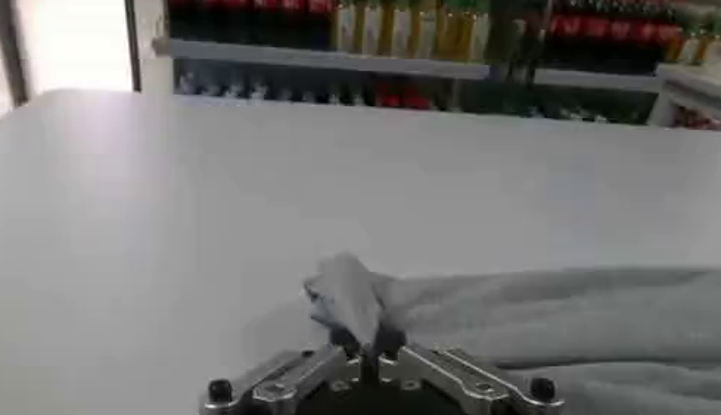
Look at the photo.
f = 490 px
Query: Range to pixel (307,3)? Tell me briefly.
Result: Roughly 1.24 m.
Query: Work out whether pixel (167,414) or pixel (597,346) is the more distant one. Answer in a sentence.
Result: Pixel (597,346) lies farther out.
Query: For this image, determine the depth of pixel (392,65). Tell me briefly.
Result: 1.29 m from the camera.
